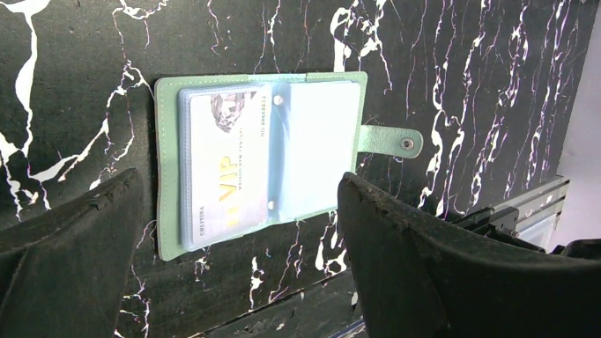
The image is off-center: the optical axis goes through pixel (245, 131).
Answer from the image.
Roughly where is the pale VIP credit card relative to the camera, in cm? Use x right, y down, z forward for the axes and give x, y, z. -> -0.9, -1.0, 21.2
